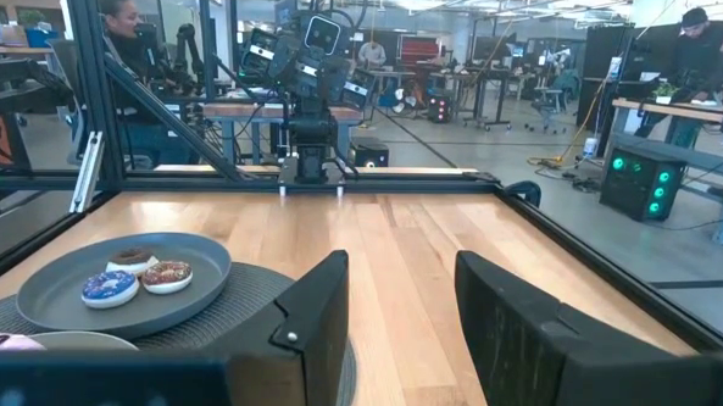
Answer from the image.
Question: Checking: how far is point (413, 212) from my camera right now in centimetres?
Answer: 69 cm

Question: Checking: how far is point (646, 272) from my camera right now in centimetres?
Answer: 266 cm

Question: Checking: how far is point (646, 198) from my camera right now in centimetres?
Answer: 359 cm

